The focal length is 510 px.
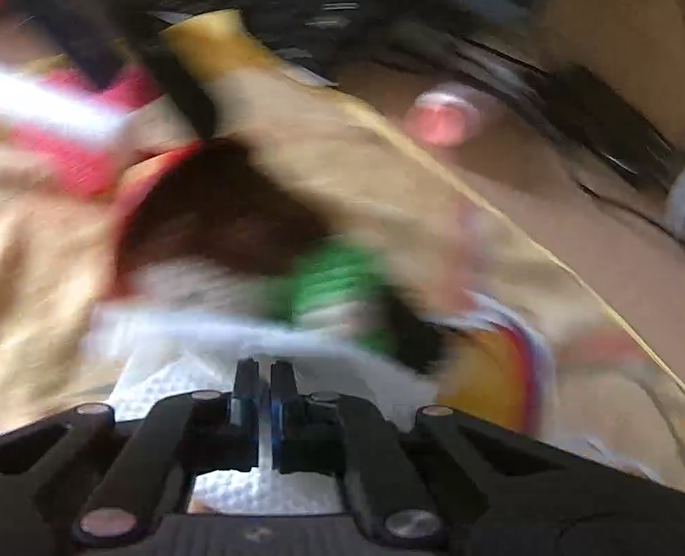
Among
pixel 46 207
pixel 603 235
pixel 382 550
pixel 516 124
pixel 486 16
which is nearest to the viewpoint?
pixel 382 550

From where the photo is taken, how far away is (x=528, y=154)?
348 millimetres

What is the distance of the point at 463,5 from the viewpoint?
0.283 meters

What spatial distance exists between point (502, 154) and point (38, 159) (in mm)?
288

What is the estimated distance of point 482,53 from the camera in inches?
15.50

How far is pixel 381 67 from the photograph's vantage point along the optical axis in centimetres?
37.7

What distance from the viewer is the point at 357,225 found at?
0.820 feet

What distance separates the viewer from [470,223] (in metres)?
0.277

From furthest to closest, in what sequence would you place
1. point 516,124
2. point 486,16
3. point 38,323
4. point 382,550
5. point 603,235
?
point 516,124
point 603,235
point 486,16
point 38,323
point 382,550

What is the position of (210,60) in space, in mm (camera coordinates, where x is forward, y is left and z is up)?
(322, 86, 148)

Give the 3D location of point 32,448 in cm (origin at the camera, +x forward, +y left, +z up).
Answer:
(6.5, 4.6, -2.7)

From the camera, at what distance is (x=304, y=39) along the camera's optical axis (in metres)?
0.324

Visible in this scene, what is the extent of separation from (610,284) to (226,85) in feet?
0.877

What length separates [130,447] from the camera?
7.3 cm

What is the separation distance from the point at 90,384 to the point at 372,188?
0.174 m

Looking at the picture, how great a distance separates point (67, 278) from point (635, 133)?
15.85 inches

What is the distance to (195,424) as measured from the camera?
9.3 centimetres

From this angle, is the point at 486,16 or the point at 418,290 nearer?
the point at 418,290

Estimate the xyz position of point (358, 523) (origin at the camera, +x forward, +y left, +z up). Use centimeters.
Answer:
(6.2, -0.3, -3.2)

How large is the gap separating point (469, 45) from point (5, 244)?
14.81 inches

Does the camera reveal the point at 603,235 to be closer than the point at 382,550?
No

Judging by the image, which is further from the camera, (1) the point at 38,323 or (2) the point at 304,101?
(2) the point at 304,101

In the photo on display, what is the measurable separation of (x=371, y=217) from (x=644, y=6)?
12.28 inches
